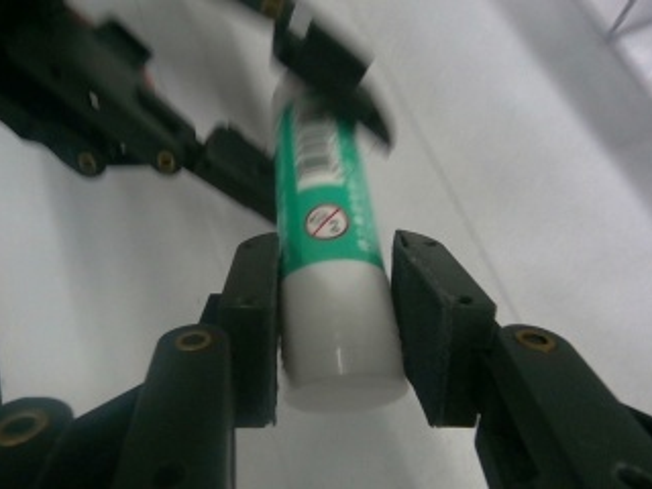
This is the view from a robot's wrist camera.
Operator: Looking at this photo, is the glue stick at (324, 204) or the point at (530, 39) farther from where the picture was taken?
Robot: the point at (530, 39)
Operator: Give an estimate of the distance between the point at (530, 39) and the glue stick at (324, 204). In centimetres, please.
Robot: 13.8 centimetres
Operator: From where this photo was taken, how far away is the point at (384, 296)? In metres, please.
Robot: 0.088 metres
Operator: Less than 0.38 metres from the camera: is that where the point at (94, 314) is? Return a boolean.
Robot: true
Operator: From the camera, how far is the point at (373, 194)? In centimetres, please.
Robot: 17.2 centimetres
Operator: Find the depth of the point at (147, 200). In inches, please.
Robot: 7.4 inches
